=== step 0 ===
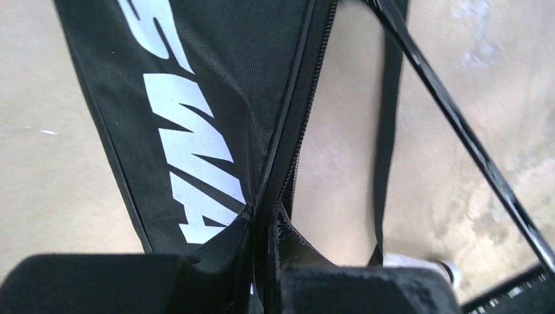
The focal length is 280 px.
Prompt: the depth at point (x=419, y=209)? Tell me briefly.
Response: Around 27.1 centimetres.

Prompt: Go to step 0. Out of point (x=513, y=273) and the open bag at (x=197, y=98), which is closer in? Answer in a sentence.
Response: I'd say the open bag at (x=197, y=98).

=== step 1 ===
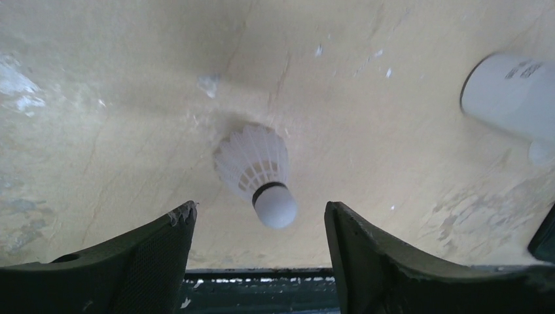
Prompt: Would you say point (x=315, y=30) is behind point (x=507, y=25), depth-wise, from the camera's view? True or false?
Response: False.

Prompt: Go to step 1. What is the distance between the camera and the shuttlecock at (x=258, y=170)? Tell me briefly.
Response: Roughly 19.4 centimetres.

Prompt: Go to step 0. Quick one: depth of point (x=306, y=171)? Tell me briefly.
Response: Maybe 24.6 centimetres.

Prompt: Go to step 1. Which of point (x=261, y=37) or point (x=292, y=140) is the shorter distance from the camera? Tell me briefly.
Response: Point (x=261, y=37), by the look of it.

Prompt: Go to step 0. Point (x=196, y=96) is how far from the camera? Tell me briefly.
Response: Close to 21.4 centimetres.

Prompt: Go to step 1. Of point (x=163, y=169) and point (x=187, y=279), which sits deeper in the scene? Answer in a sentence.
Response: That would be point (x=187, y=279).

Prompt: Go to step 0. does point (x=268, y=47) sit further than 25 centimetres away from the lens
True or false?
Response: False.

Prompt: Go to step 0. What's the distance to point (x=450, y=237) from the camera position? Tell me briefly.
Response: Roughly 28.5 centimetres.

